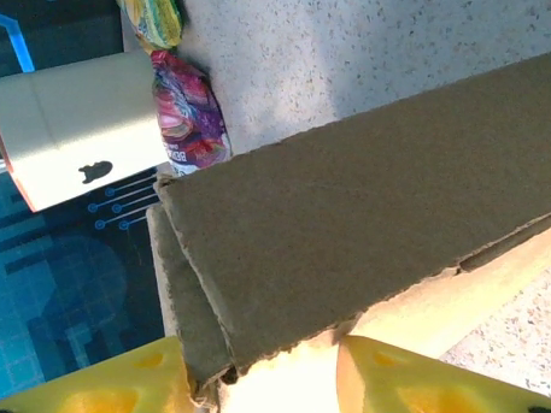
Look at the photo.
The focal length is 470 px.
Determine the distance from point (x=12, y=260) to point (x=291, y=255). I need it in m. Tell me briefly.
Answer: Point (x=291, y=255) lies at a distance from point (x=12, y=260) of about 0.848 m.
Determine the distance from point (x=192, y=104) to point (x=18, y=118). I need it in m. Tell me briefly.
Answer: Point (x=18, y=118) lies at a distance from point (x=192, y=104) of about 0.206 m.
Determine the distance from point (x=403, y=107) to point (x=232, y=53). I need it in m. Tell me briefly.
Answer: Point (x=232, y=53) lies at a distance from point (x=403, y=107) of about 0.290 m.
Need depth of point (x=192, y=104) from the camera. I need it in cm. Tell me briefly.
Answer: From the lens, point (x=192, y=104) is about 43.7 cm away.
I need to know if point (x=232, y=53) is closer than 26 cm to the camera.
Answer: no
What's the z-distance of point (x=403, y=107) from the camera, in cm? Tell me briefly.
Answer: The distance from the camera to point (x=403, y=107) is 11.2 cm.
